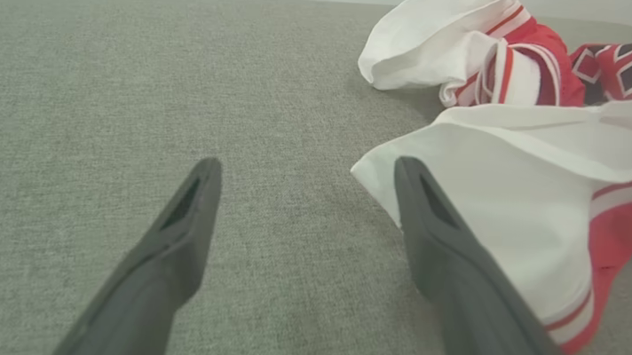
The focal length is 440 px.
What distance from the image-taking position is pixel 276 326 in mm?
158

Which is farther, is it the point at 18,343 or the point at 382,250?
the point at 382,250

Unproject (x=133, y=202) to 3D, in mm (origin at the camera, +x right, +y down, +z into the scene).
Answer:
(-78, 11, 179)

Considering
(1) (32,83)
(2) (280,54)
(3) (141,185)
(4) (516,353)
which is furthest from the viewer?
(2) (280,54)

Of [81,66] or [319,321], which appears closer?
[319,321]

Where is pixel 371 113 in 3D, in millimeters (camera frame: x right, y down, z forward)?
(33, -39, 257)

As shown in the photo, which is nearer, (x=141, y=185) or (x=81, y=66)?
(x=141, y=185)

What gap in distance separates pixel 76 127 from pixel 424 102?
204mm

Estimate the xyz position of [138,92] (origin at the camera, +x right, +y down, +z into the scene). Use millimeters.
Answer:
(-99, -47, 231)

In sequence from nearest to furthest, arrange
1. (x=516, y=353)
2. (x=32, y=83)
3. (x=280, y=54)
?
1. (x=516, y=353)
2. (x=32, y=83)
3. (x=280, y=54)

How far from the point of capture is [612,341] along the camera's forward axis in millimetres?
185

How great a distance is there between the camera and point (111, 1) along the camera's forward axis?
0.326 meters

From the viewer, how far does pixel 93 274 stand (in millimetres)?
155

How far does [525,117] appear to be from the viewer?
0.162m

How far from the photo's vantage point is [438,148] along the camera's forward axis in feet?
0.524

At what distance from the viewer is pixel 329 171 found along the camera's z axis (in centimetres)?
21.5

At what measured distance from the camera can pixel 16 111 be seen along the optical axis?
8.03 inches

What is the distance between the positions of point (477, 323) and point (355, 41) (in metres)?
0.296

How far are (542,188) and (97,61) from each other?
24.4 centimetres

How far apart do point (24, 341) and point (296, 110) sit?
16.6cm

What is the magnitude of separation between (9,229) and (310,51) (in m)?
0.216

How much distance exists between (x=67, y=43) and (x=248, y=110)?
0.430 ft

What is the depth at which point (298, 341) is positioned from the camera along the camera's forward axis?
15.6 centimetres
